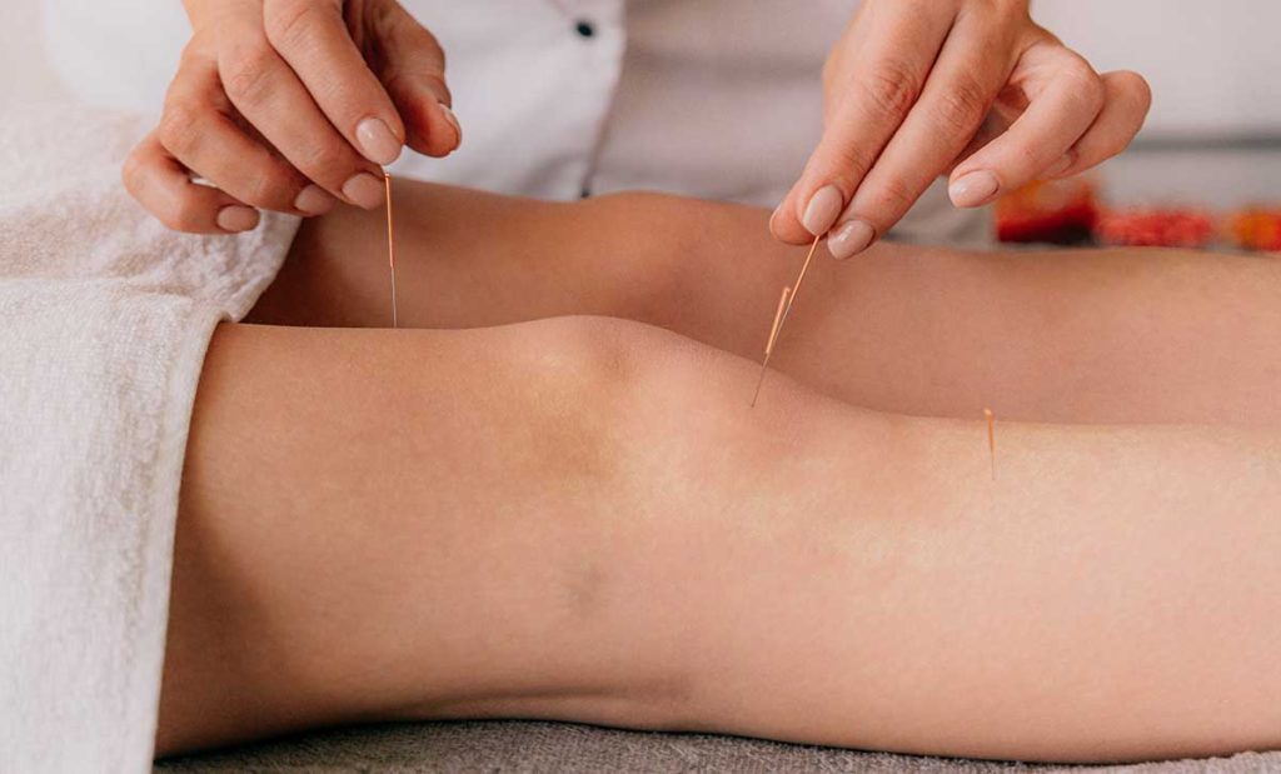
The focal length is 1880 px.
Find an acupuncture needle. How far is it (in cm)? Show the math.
Position in the image: (783, 315)
Endpoints: (752, 407), (818, 235)
Size in pixels = sqrt((818 - 752)^2 + (407 - 235)^2) = 184 px
Actual size: about 5.2 cm
Distance = focal length * actual size / size in pixels = 1880 * 5.2 / 184 = 53.1 cm
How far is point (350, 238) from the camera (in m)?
0.539
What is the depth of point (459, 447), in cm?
42.7
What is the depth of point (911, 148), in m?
0.482
